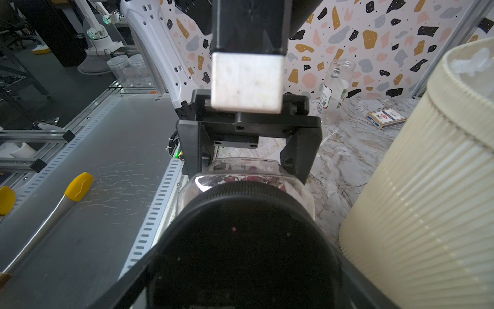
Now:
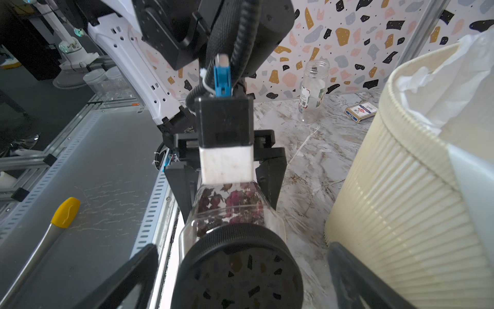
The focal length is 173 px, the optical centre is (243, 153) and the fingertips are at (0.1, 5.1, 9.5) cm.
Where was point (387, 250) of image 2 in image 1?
[421, 253]
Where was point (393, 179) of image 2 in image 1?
[439, 169]
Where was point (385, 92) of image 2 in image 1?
[438, 71]
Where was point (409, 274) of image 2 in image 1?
[447, 283]
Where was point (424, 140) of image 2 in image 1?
[492, 117]
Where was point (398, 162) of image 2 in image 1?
[450, 149]
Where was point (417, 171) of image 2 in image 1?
[476, 158]
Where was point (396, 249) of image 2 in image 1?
[434, 253]
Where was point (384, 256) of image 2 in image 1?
[416, 261]
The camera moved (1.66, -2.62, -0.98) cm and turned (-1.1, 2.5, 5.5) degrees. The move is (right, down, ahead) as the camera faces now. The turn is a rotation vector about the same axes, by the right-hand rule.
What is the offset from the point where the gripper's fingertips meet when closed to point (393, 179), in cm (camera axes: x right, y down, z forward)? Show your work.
Same point in image 1: (439, 169)
Lens distortion: small
With the camera's turn undone = (439, 169) rotated by (1.1, -2.5, -5.5) degrees = (423, 147)
Shift in y = 147 − 179 = -32 px
Pixels from centre = 147 − 153 = -6 px
Depth = (focal length × move down − pixels from centre × move ahead) / shift = (173 × (-2.62) − (-6) × (-0.98)) / (-32) = (-453.26 − 5.88) / (-32) = -459.14 / (-32) = 14.3 cm
Right of the camera = (x − centre x) × depth / focal length = (393 − 243) × 14.3 / 173 = 12.4 cm
Down from the camera = (y − centre y) × depth / focal length = (179 − 153) × 14.3 / 173 = 2.1 cm
From the fingertips = (right, down, depth) − fingertips = (12.4, 2.1, 14.3) − (0.1, 5.1, 9.5) = (12.3, -3.0, 4.8) cm
Between the fingers? no
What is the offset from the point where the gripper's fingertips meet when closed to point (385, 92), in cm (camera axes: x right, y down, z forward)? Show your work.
Same point in image 1: (438, 71)
Lens distortion: small
With the camera's turn undone = (438, 71) rotated by (1.1, -2.5, -5.5) degrees = (415, 53)
Shift in y = 53 − 92 = -39 px
Pixels from centre = 53 − 153 = -100 px
Depth = (focal length × move down − pixels from centre × move ahead) / shift = (173 × (-2.62) − (-100) × (-0.98)) / (-39) = (-453.26 − 98) / (-39) = -551.26 / (-39) = 14.1 cm
Right of the camera ≈ 11.6 cm
Down from the camera ≈ -4.6 cm
From the fingertips = (right, down, depth) − fingertips = (11.6, -4.6, 14.1) − (0.1, 5.1, 9.5) = (11.5, -9.7, 4.6) cm
Between the fingers? no
